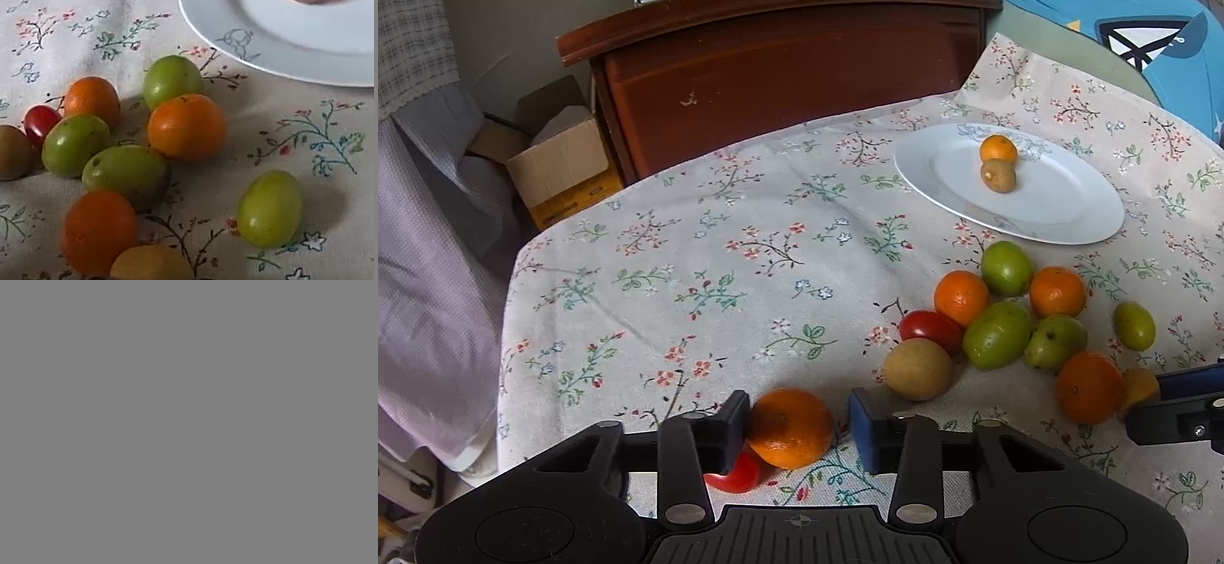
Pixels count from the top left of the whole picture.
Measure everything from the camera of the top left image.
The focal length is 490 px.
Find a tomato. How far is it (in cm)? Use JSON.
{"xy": [41, 124], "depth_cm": 24.1}
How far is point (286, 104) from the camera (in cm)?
22.3
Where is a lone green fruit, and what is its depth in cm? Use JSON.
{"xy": [269, 208], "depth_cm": 16.9}
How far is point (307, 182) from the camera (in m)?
0.194
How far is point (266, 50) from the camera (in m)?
0.236
